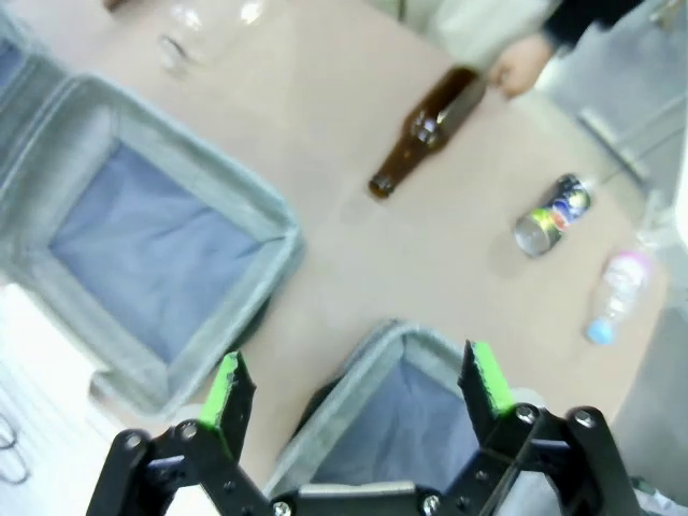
What distance separates the black-and-silver patterned can at (550, 215) from the spot at pixel (559, 247) (centimetres)?
Answer: 6.9
What's the depth of the black-and-silver patterned can at (550, 215) in this frame (centimetres)?
Answer: 39.0
Say the depth of the spot at pixel (581, 106). Use centimetres.
Answer: 135.6
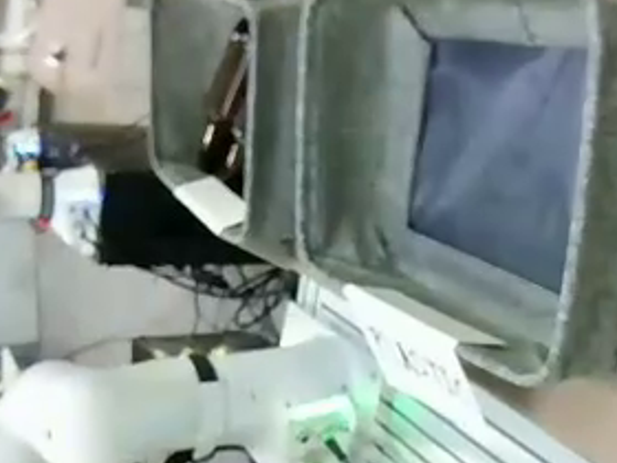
What distance separates the spot at pixel (318, 274) from the spot at pixel (300, 400) (centimetres)?
Answer: 36.9
What's the depth of the spot at pixel (318, 274) in this frame (centimetres)?
Answer: 60.9
Say the depth of the spot at pixel (540, 461). Use centimetres.
Answer: 70.5
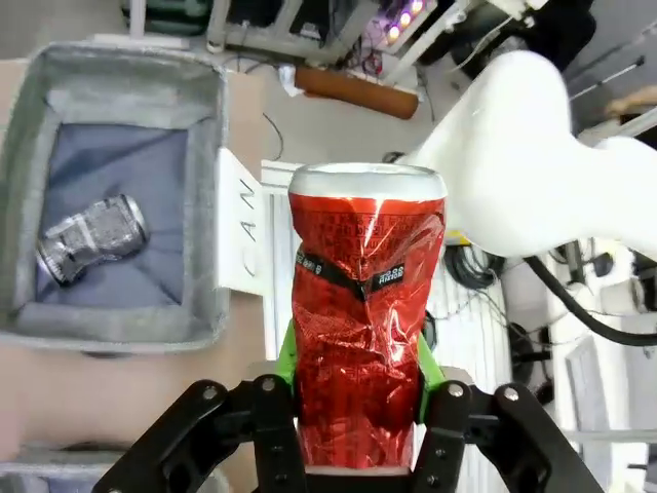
What distance separates the silver can at (90, 237) from the red can at (364, 329) (centimetres)?
Answer: 29.7
What's the depth of the red can at (364, 329) in this frame (centimetres)?
Answer: 10.8
Say the depth of the spot at pixel (292, 49). Use centimetres.
Answer: 150.9
